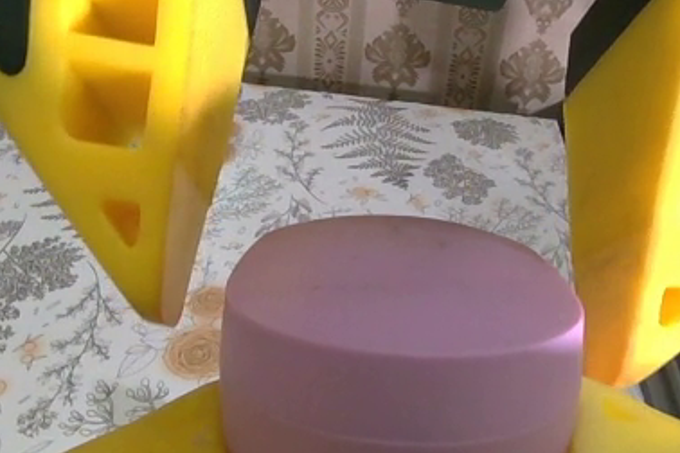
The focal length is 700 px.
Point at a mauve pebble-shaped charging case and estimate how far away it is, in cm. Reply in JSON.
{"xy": [403, 349], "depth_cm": 6.0}
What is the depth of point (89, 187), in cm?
8.6
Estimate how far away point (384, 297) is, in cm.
7.1
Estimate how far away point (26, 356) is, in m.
0.380
